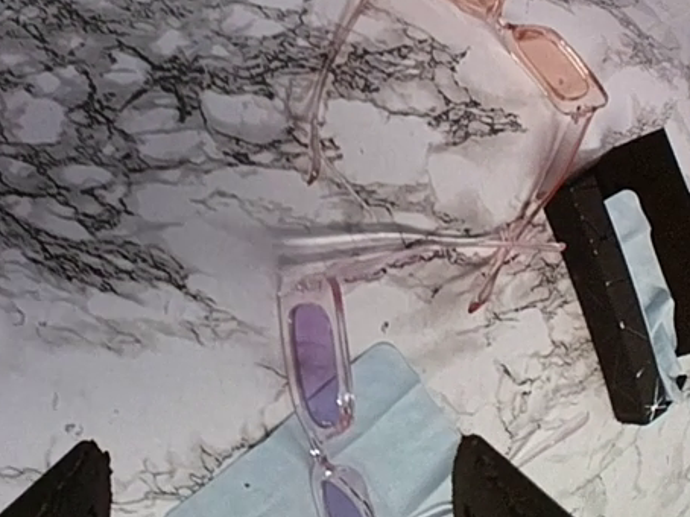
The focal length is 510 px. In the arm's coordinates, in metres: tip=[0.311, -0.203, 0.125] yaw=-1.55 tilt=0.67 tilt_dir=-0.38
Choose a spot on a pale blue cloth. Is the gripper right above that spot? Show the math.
Pale blue cloth: pixel (628, 221)
Spot straight below the gripper: (200, 380)
Offset right in the image ≈ 0.257 m
Offset up in the image ≈ 0.068 m
Image right, in the arm's axes = (cos(yaw), sin(yaw)) = (cos(-1.55), sin(-1.55)) = (0.021, -1.000)
Image up, in the arm's axes = (-sin(yaw), cos(yaw)) = (1.000, 0.021)
Move = offset right × image right + offset up × image up = 0.257 × (0.021, -1.000) + 0.068 × (1.000, 0.021) = (0.073, -0.256) m
New position = tip + move = (0.311, -0.203) + (0.073, -0.256) = (0.384, -0.459) m
Length of the move = √(0.073² + (-0.256)²) = 0.266 m
Lined up (within 0.02 m)? 0.266 ≥ 0.02, so no
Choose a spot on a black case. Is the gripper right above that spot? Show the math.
Black case: pixel (642, 168)
Spot straight below the gripper: (200, 380)
Offset right in the image ≈ 0.265 m
Offset up in the image ≈ 0.100 m
Image right, in the arm's axes = (cos(yaw), sin(yaw)) = (cos(-1.55), sin(-1.55)) = (0.021, -1.000)
Image up, in the arm's axes = (-sin(yaw), cos(yaw)) = (1.000, 0.021)
Move = offset right × image right + offset up × image up = 0.265 × (0.021, -1.000) + 0.100 × (1.000, 0.021) = (0.106, -0.263) m
New position = tip + move = (0.311, -0.203) + (0.106, -0.263) = (0.417, -0.466) m
Length of the move = √(0.106² + (-0.263)²) = 0.284 m
Lined up (within 0.02 m)? 0.284 ≥ 0.02, so no
